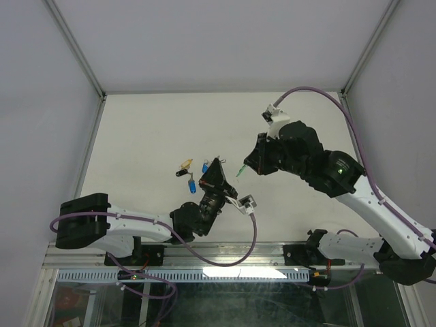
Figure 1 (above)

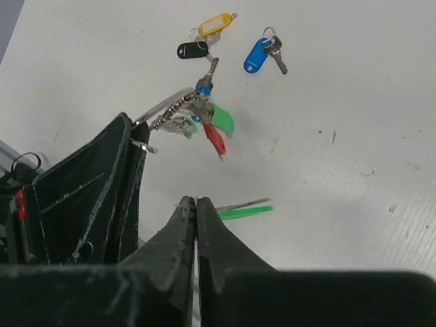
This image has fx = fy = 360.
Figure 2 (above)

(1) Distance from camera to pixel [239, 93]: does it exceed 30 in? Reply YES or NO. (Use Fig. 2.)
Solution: NO
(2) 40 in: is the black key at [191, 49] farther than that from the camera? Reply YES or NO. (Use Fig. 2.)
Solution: NO
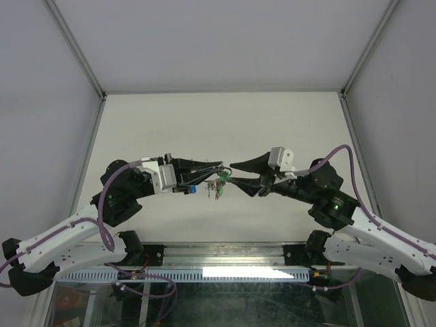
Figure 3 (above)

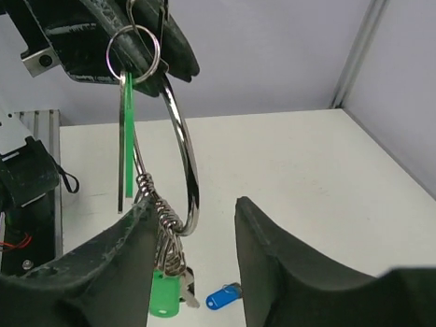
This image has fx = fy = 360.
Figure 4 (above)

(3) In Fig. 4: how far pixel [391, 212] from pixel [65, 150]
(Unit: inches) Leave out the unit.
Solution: 24.9
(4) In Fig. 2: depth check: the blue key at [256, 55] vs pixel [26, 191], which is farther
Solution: blue key at [256, 55]
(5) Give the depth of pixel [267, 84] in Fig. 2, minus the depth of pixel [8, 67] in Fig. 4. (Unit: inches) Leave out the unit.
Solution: -8.9
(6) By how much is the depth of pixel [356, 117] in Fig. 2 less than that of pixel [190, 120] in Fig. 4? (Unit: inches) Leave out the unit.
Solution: 16.2
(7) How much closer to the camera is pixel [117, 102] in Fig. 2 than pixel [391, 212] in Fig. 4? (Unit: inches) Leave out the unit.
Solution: 5.8
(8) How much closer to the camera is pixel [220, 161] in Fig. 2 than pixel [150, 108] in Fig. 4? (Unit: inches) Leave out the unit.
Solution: 14.2
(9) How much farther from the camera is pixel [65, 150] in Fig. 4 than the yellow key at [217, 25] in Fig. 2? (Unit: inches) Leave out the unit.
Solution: 7.7
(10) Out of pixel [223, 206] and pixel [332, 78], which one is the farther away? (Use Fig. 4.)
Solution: pixel [332, 78]
